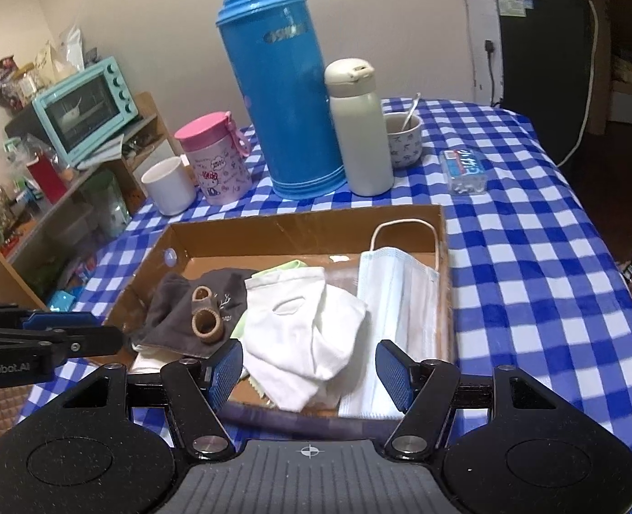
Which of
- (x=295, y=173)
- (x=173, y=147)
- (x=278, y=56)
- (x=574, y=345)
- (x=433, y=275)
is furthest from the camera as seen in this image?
(x=173, y=147)

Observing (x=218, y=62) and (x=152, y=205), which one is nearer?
(x=152, y=205)

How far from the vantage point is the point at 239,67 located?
398mm

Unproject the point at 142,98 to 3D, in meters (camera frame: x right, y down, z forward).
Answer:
(-0.717, -0.663, 1.167)

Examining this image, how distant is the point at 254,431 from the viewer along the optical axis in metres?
0.26

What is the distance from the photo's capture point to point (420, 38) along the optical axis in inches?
36.09

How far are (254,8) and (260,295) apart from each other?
33.9cm

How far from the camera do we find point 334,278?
335 millimetres

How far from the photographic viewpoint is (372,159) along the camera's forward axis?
43.8 cm

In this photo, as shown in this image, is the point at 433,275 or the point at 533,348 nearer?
the point at 533,348

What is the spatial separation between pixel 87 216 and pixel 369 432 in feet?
4.09

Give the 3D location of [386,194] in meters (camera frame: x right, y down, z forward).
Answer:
(0.100, -0.089, 0.470)

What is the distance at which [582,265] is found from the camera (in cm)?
29.6

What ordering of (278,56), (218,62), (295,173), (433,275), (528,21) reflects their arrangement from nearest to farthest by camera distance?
(433,275) → (278,56) → (295,173) → (528,21) → (218,62)

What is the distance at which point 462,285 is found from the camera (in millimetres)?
327

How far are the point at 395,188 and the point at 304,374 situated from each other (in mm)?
320

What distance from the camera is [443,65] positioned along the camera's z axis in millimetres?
966

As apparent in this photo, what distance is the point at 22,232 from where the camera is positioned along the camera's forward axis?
70.2cm

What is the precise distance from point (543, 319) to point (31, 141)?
1298 millimetres

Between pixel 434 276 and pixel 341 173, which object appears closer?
pixel 434 276

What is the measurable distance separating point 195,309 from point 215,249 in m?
0.14

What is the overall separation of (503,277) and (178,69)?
4.251 feet

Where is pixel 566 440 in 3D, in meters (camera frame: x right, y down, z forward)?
(0.052, 0.037, 0.048)
